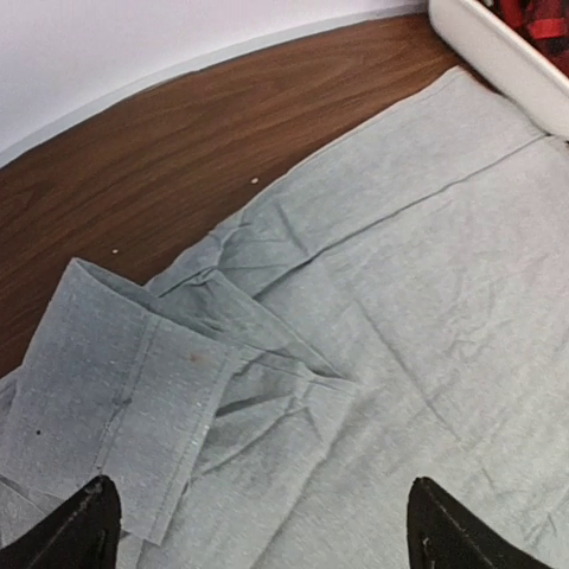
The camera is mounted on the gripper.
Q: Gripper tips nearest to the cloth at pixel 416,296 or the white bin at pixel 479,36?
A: The cloth
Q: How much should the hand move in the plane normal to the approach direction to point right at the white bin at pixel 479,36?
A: Right 222 mm, up 204 mm
